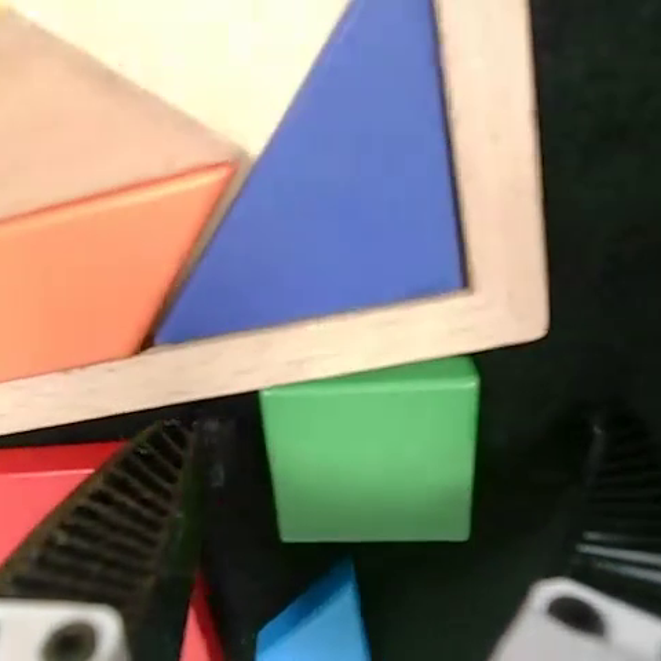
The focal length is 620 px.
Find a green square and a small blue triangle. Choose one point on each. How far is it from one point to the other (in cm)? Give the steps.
Green square: at (372, 448), depth ~ 11.3 cm
Small blue triangle: at (339, 223), depth ~ 9.7 cm
Offset in the image plane ~ 3.9 cm
Depth offset = 11.3 - 9.7 = 1.6 cm
Straight-line distance = sqrt(offset in the image plane**2 + depth offset**2) = sqrt(3.9**2 + 1.6**2) = 4.2 cm
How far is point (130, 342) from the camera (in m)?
0.11
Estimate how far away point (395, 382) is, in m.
0.11
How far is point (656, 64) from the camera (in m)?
0.09
